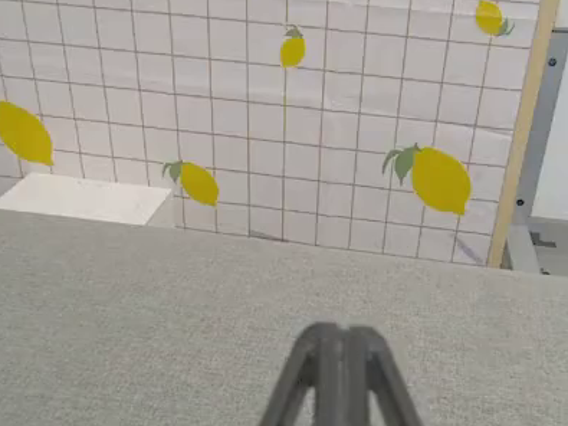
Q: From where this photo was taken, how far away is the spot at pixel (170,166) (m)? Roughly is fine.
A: Around 0.94 metres.
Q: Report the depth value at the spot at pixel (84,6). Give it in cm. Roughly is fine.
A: Depth: 87 centimetres.
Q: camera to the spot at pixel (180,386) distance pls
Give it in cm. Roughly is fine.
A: About 31 centimetres from the camera.
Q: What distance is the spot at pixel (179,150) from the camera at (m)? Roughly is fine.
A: 0.92 metres from the camera.
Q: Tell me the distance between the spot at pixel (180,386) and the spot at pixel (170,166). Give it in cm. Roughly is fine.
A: Just about 65 centimetres.
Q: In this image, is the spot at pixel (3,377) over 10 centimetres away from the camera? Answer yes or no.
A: Yes
